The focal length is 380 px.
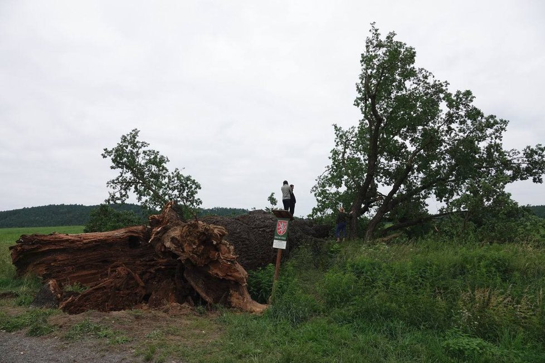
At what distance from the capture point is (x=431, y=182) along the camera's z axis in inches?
615

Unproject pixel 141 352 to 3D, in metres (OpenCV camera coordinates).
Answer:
(-1.87, 2.44, 5.38)

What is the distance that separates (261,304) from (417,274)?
3422 mm

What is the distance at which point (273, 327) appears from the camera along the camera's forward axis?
21.7 ft

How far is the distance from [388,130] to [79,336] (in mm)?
13526

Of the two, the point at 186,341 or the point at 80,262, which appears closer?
the point at 186,341

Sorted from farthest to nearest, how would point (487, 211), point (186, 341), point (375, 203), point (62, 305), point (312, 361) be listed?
point (375, 203), point (487, 211), point (62, 305), point (186, 341), point (312, 361)

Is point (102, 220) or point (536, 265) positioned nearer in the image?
point (536, 265)

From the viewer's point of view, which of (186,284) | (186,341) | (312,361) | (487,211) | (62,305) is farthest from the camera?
(487,211)

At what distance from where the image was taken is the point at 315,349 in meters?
5.48

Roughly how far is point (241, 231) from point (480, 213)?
878 cm

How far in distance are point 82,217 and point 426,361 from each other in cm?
6998

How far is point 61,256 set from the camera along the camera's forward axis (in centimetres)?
956

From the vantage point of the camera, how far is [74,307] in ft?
24.3

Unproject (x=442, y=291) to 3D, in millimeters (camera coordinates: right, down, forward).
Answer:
(3204, 2078, 7129)

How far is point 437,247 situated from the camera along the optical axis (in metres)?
10.2

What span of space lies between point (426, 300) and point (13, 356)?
6.55 m

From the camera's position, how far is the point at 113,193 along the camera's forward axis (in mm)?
16625

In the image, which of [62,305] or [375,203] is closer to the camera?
[62,305]

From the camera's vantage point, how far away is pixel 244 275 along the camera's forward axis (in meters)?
8.48

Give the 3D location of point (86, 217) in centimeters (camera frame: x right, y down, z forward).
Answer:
(-3014, 592, 6122)

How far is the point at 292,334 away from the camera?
243 inches

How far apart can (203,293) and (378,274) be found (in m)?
3.78
